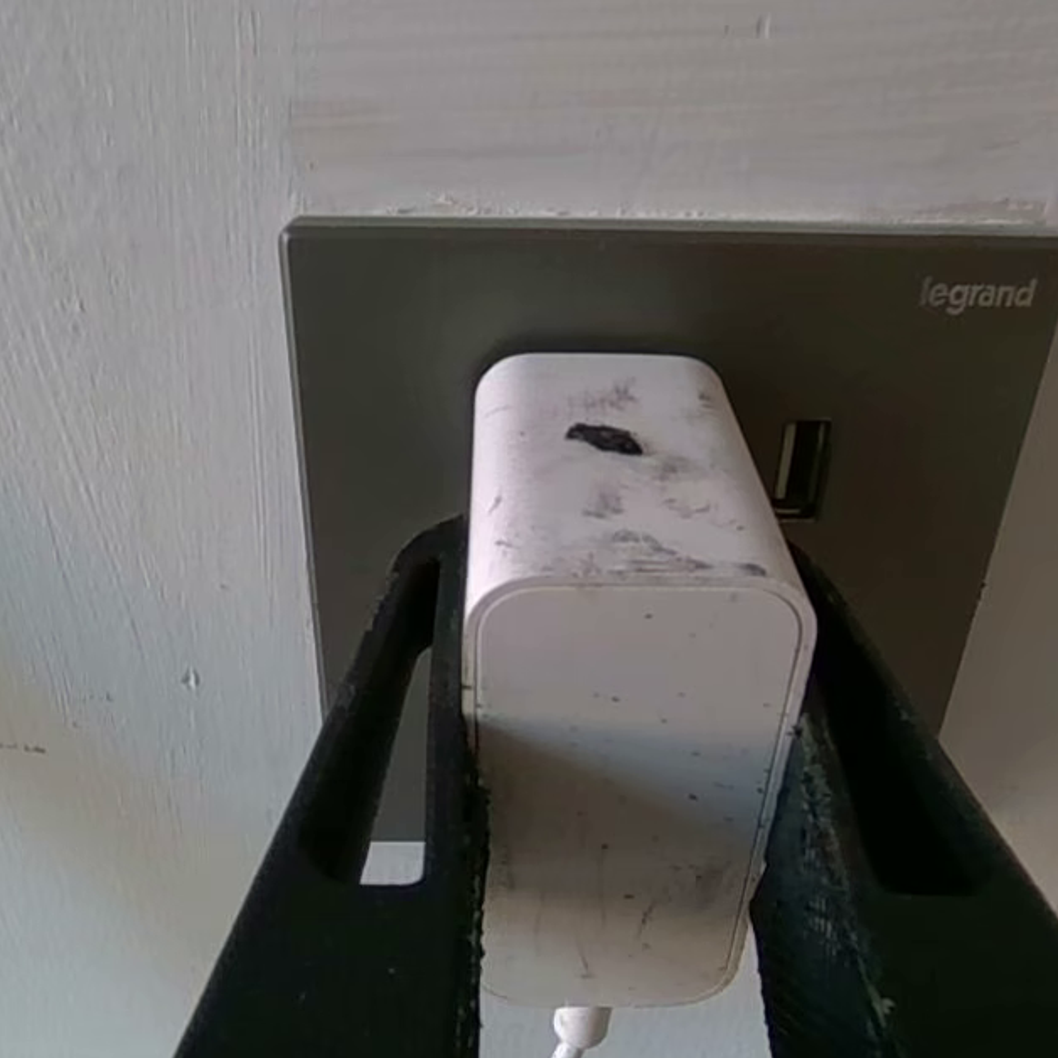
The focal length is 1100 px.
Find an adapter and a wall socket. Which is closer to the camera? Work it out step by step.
Adapter: at (629, 659), depth ≈ 9.4 cm
Wall socket: at (678, 322), depth ≈ 12.5 cm
Depths: 9.4 < 12.5
Closer to the camera: adapter
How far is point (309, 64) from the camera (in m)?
0.120
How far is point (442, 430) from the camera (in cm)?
13.1
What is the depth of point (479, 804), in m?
0.099
